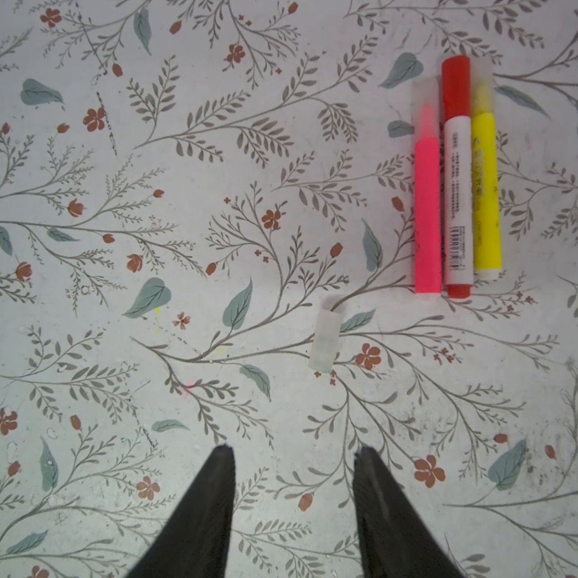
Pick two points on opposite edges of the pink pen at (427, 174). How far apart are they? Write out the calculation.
True size ≈ 13.9 cm
Endpoints: (427, 78), (428, 293)
Size in pixels = sqrt((428 - 427)^2 + (293 - 78)^2) = 215 px
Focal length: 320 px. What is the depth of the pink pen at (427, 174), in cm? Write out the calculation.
Depth = focal length * true size / size in pixels = 320 * 13.9 / 215 = 20.7 cm
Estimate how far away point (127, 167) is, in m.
0.223
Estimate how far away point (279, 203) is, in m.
0.218
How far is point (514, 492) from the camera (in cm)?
20.1
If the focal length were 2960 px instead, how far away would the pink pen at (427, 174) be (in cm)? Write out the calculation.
Depth = focal length * true size / size in pixels = 2960 * 13.9 / 215 = 191.4 cm
